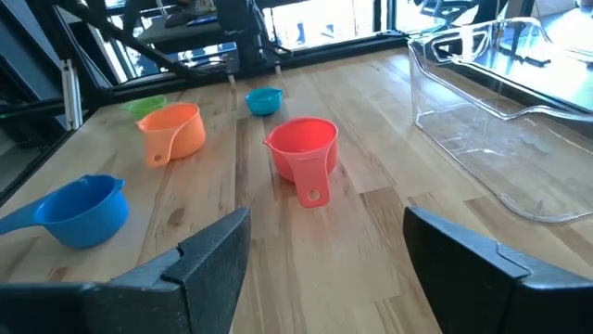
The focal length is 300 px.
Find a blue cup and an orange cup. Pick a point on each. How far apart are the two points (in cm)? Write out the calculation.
Blue cup: pixel (264, 98), depth: about 53.2 cm
Orange cup: pixel (180, 137), depth: about 40.6 cm
Difference across the image: about 12.8 cm
Depth difference = 53.2 - 40.6 = 12.6 cm
Straight-line distance = sqrt(difference across the image^2 + depth difference^2) = sqrt(12.8^2 + 12.6^2) = 18.0 cm
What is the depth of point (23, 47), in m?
2.36
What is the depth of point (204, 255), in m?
0.07
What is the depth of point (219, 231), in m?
0.08
